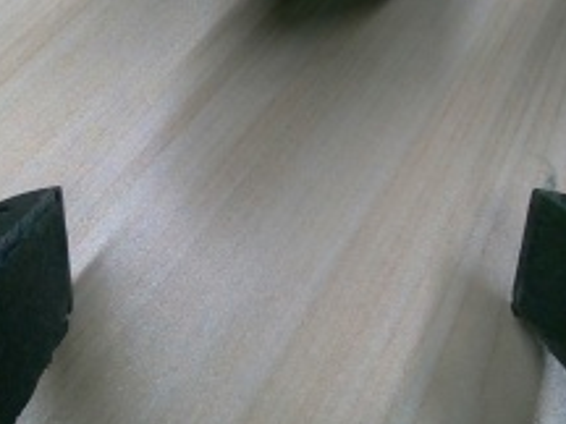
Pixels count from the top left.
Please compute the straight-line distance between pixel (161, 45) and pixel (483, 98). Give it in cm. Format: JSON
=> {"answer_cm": 7.3}
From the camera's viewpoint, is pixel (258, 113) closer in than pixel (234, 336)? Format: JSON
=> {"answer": false}
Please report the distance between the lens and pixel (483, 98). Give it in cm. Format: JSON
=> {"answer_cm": 12.7}
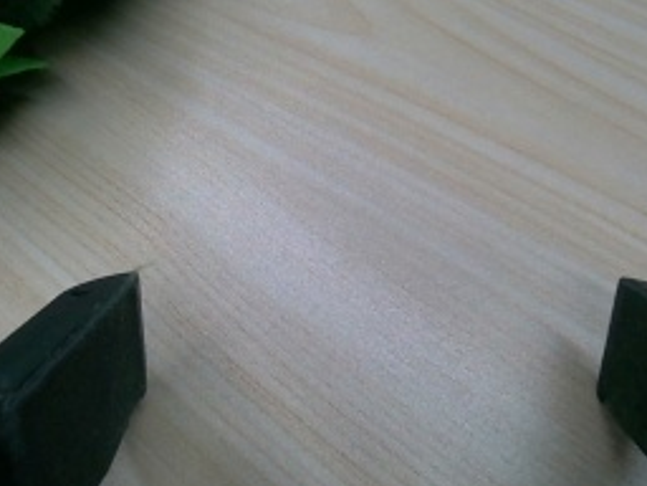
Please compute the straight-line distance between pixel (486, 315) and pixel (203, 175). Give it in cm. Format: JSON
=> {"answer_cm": 6.9}
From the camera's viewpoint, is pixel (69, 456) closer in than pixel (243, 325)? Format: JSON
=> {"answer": true}
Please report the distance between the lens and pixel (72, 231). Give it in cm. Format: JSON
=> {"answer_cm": 11.9}
